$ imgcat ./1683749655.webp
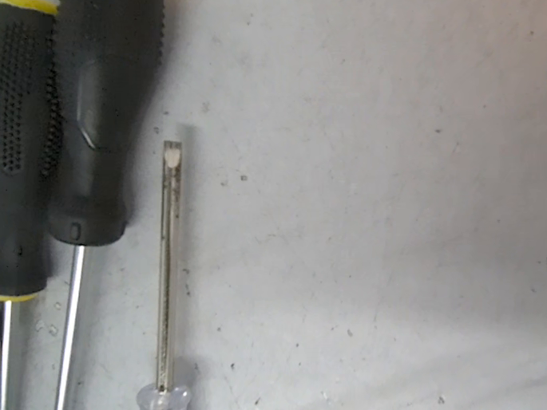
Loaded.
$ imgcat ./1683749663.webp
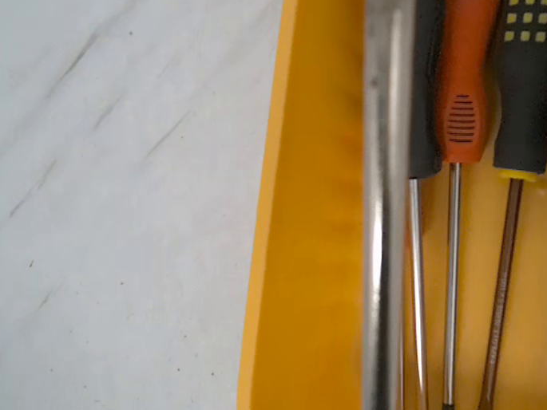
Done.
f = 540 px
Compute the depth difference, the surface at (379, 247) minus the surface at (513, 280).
approximately -11.7 centimeters
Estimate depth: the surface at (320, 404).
approximately 20.2 centimeters
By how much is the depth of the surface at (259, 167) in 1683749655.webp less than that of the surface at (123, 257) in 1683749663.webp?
13.3 centimeters
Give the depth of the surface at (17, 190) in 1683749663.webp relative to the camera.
approximately 34.0 centimeters
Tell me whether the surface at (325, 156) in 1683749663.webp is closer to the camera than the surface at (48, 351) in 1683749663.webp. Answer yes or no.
yes
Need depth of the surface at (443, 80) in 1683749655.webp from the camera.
approximately 14.3 centimeters
